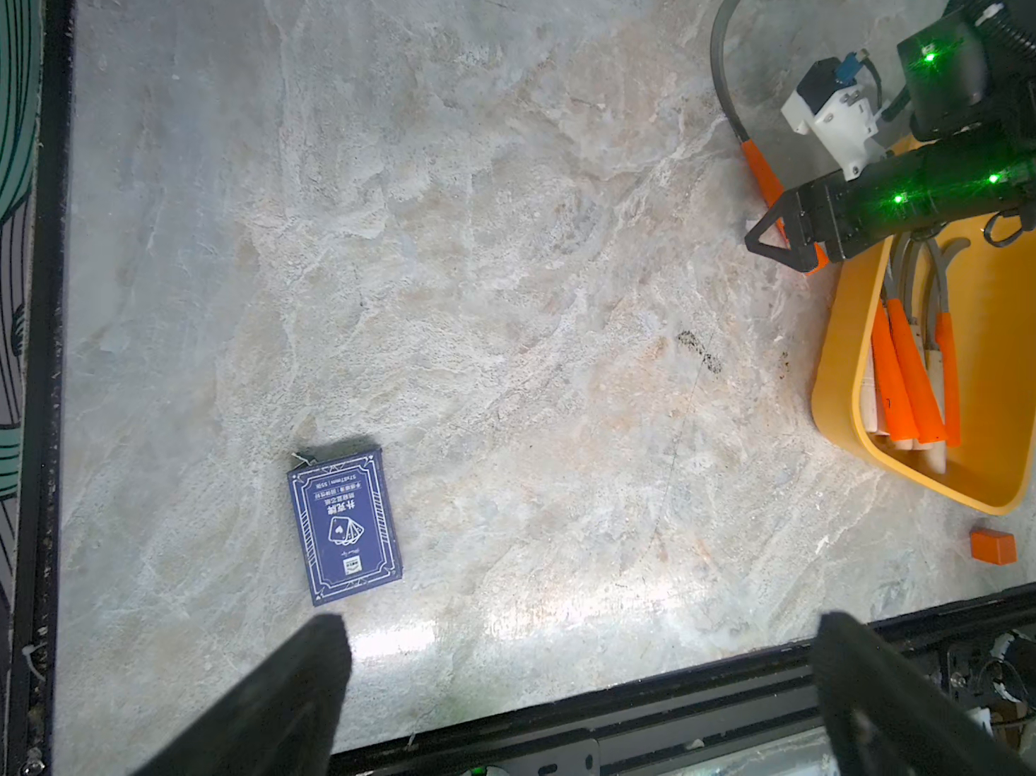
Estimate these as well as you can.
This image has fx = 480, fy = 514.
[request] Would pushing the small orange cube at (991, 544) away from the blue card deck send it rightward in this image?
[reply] yes
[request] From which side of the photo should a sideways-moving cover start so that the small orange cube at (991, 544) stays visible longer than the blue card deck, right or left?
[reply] left
